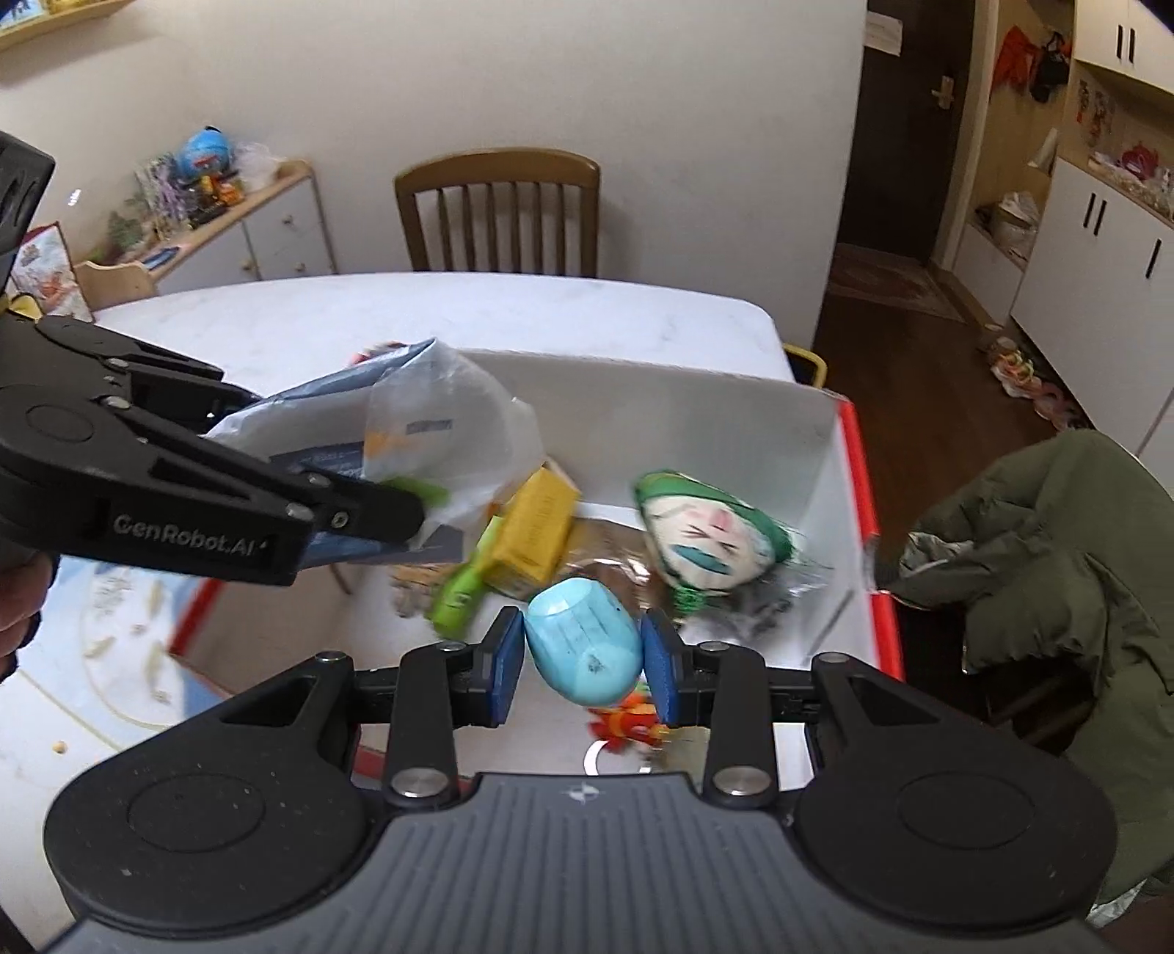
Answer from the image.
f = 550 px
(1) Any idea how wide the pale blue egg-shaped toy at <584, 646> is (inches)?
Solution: 1.4 inches
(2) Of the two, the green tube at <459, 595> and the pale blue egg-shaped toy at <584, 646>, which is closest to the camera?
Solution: the pale blue egg-shaped toy
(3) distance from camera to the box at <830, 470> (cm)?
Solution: 28.0 centimetres
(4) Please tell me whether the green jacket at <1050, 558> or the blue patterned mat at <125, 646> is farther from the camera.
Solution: the green jacket
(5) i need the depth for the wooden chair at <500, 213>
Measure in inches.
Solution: 43.6 inches
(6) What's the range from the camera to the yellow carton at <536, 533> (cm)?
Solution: 30.1 centimetres
